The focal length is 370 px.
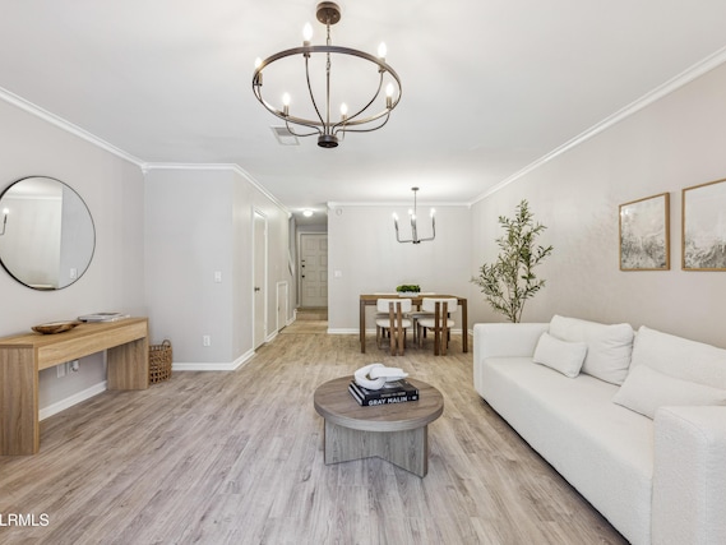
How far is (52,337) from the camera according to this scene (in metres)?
2.59

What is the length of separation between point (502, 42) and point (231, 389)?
354 cm

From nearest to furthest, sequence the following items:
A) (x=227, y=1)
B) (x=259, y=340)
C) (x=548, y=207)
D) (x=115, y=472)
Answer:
(x=227, y=1), (x=115, y=472), (x=548, y=207), (x=259, y=340)

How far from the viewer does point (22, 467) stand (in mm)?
2187

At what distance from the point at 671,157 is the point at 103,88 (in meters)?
3.84

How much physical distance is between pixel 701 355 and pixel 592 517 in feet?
3.25

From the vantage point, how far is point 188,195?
4266 millimetres

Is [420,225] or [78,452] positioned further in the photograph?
[420,225]

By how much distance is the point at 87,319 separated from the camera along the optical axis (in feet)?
10.6

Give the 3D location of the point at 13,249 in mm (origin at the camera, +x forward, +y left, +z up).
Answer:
(2657, 2532, 166)

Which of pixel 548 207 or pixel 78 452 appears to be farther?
pixel 548 207

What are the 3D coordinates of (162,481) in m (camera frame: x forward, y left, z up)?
(2.07, 1.12, -1.17)

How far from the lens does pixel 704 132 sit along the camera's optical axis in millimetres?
2295

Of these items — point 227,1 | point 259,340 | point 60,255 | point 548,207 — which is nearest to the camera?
point 227,1

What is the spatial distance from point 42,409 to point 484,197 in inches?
234

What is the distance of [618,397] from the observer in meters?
2.10

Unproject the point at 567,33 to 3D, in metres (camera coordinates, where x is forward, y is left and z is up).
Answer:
(1.98, -1.07, 1.25)

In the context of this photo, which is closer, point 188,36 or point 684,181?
point 188,36

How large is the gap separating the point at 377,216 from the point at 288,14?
4996mm

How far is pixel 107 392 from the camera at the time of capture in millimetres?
3571

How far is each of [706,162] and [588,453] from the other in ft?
6.18

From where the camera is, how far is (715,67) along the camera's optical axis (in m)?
2.22

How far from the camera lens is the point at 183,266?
14.0ft
